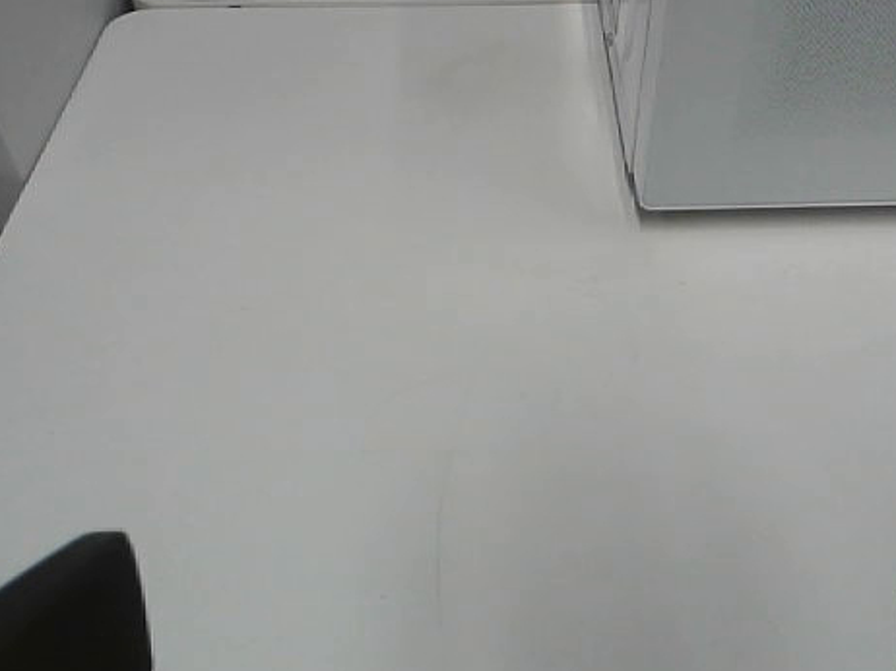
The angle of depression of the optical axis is 48°.
